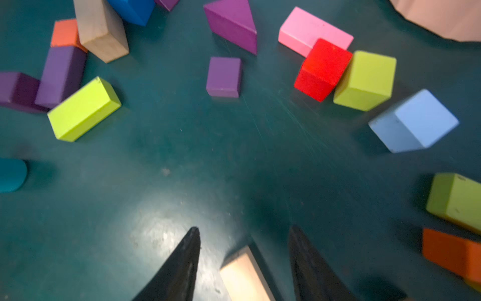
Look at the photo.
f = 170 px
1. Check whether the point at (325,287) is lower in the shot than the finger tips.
yes
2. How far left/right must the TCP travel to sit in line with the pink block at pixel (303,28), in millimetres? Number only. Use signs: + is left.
-57
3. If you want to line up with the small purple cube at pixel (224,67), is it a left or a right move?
left
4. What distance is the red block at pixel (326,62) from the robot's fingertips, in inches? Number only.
5.3
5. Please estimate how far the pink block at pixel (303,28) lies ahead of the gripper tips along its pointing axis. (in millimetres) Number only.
124
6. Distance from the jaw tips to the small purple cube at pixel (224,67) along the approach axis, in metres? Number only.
0.107
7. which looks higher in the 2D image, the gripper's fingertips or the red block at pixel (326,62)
the red block at pixel (326,62)
